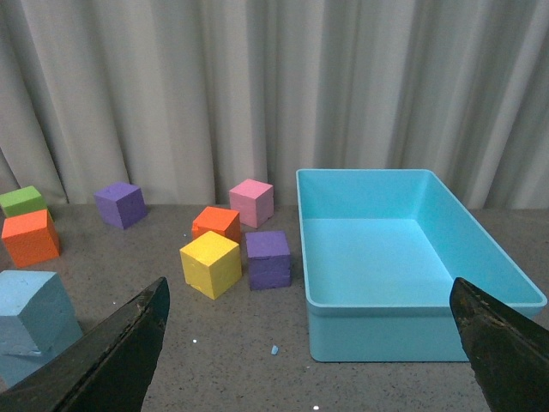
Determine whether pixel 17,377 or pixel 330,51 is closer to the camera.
pixel 17,377
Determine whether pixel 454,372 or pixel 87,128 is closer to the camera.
pixel 454,372
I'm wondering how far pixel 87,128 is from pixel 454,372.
0.666 m
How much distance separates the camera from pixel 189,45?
0.560 m
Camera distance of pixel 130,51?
0.568 m
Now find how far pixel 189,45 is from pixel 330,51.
0.237 m
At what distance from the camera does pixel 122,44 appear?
0.568 m
